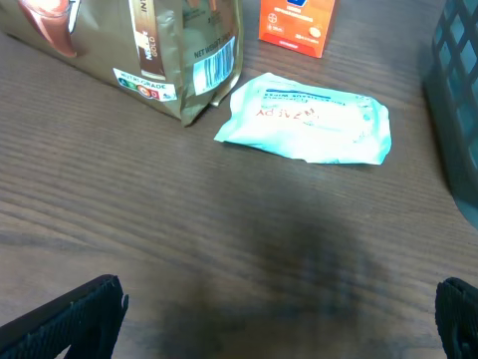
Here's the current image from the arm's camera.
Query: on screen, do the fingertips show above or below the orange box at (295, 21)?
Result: In the image, the fingertips are below the orange box at (295, 21).
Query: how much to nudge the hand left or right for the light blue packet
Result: The TCP must translate sideways to align with the light blue packet, by 2.8 centimeters to the right.
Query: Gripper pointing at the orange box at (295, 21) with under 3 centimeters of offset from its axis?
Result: no
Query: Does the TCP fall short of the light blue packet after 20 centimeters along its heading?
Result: no
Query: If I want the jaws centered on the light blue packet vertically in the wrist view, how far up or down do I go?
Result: Looking through the wrist camera, the vertical separation between the gripper's forward line and the light blue packet is 0.5 centimeters up.
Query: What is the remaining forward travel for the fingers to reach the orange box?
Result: The along-axis distance from the fingertips to the orange box works out to 26.6 centimeters.
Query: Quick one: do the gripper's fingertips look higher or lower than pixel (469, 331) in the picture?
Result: The gripper's fingertips are higher in the picture.
